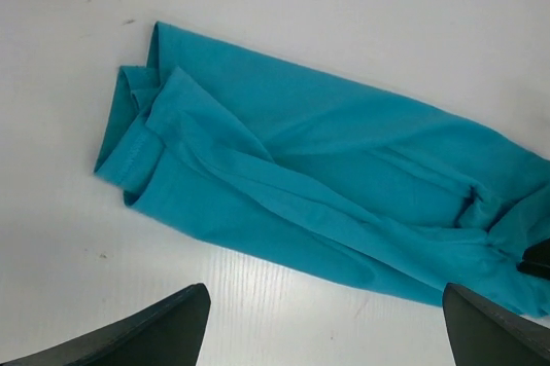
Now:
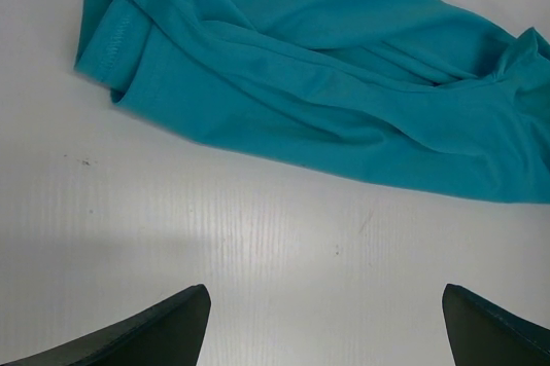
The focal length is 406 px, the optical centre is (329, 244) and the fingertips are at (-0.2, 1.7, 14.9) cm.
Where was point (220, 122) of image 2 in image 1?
[222, 225]
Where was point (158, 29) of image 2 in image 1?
[169, 151]
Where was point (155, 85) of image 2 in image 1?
[165, 192]
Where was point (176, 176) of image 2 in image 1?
[180, 268]
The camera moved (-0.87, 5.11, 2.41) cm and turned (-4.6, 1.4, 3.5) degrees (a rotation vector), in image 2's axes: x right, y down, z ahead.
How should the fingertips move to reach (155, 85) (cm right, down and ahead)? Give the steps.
In image 1: (165, 192)
Lens distortion: small
Corrected for the turn = (165, 192) rotated by (4.6, -1.4, -3.5) degrees = (147, 168)
Parallax in y = 168 - 85 = 83 px
Pixels from centre = 168 - 244 = -76 px
Depth = (focal length * move down - pixels from centre * move ahead) / parallax = (406 * 5.11 - (-76) * 2.41) / 83 = (2074.66 - (-183.16)) / 83 = 2257.82 / 83 = 27.2 cm
Right of the camera ≈ -11.8 cm
Down from the camera ≈ -10.8 cm
From the fingertips = (right, down, depth) - fingertips = (-11.8, -10.8, 27.2) - (-0.2, 1.7, 14.9) = (-11.6, -12.5, 12.3) cm
If I closed now, would that point be between the fingertips? no
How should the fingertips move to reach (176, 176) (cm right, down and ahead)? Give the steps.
In image 1: (180, 268)
Lens distortion: small
Corrected for the turn = (180, 268) rotated by (4.6, -1.4, -3.5) degrees = (170, 245)
Parallax in y = 245 - 176 = 69 px
Pixels from centre = 245 - 244 = 1 px
Depth = (focal length * move down - pixels from centre * move ahead) / parallax = (406 * 5.11 - 1 * 2.41) / 69 = (2074.66 - 2.41) / 69 = 2072.25 / 69 = 30.0 cm
Right of the camera = (x - centre x) * depth / focal length = (176 - 329) * 30.0 / 406 = -11.3 cm
Down from the camera = (y - centre y) * depth / focal length = (176 - 244) * 30.0 / 406 = -5.0 cm
From the fingertips = (right, down, depth) - fingertips = (-11.3, -5.0, 30.0) - (-0.2, 1.7, 14.9) = (-11.1, -6.7, 15.1) cm
If I closed now, would that point be between the fingertips? no
